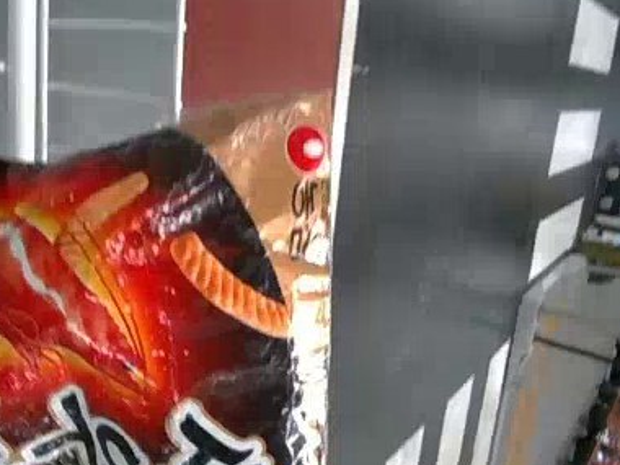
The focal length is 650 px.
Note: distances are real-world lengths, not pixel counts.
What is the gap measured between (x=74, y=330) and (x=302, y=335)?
2.71 inches

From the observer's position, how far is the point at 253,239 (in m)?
0.189

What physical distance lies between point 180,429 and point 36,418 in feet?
0.146

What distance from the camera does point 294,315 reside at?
0.198m

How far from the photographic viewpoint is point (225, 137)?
0.626 ft

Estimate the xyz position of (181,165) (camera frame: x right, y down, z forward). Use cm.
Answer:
(-3.8, -2.0, 18.7)

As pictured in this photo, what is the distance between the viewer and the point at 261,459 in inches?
7.94

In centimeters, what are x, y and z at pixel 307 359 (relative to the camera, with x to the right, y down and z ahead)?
(-0.1, 4.0, 20.3)

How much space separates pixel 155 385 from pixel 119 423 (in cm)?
1.7

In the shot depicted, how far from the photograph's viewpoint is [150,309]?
0.184m

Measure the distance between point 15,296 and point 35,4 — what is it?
154mm

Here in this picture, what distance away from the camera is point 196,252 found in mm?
185

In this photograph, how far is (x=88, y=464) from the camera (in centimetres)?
19.6

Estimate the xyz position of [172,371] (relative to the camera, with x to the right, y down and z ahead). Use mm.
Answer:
(-41, 41, 188)

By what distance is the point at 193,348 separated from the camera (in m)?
0.188

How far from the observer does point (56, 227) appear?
0.182 metres
